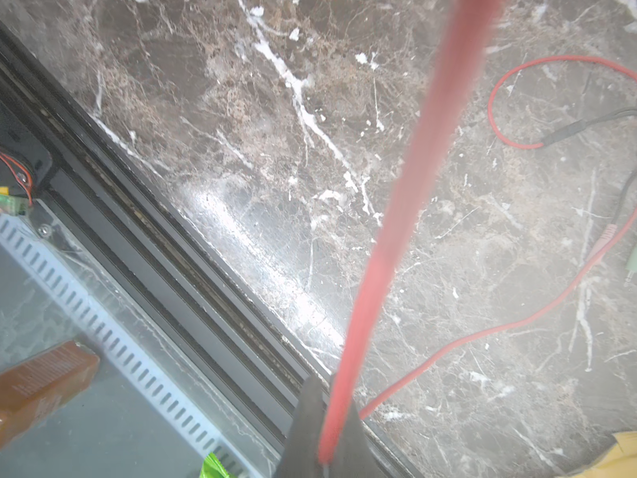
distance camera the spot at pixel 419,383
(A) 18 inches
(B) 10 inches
B

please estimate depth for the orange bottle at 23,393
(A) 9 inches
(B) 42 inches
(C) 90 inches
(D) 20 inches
A

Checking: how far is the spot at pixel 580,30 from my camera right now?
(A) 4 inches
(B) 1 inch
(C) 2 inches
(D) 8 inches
D

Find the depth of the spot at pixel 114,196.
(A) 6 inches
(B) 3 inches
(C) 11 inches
C

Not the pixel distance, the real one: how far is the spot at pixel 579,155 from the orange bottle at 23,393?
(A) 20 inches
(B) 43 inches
A

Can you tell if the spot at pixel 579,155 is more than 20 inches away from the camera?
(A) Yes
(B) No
B

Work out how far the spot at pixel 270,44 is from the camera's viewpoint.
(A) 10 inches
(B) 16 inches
A

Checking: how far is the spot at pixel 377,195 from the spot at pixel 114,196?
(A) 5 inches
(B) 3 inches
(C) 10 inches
C

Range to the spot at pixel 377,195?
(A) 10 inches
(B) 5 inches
A

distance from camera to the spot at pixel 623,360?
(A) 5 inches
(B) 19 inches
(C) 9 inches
C

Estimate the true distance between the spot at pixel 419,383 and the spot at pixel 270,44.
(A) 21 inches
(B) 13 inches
B

